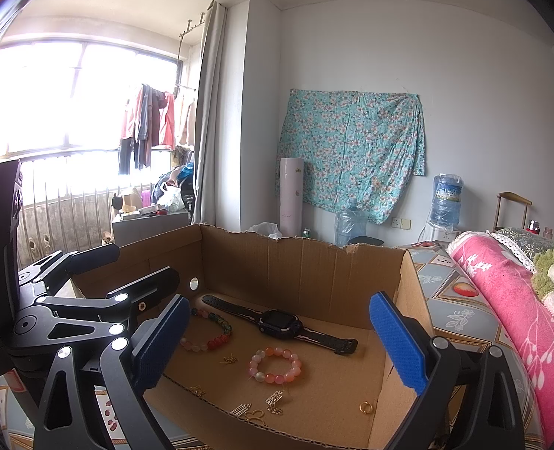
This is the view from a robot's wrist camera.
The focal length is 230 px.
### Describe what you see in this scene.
A black gripper with blue pads on its fingers is held over an open cardboard box containing a few pieces of jewelry and other small accessories. Behind it is a room with pale walls, a floral cloth hung up, and a large plastic water bottle. On the left, clothes hang by a bright window.

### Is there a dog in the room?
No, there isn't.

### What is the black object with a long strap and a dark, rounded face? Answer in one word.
Watch

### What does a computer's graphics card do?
It produces the images that are shown on the computer's screen.

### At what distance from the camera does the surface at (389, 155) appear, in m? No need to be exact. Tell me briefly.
The depth of the surface at (389, 155) is 2.1 metres.

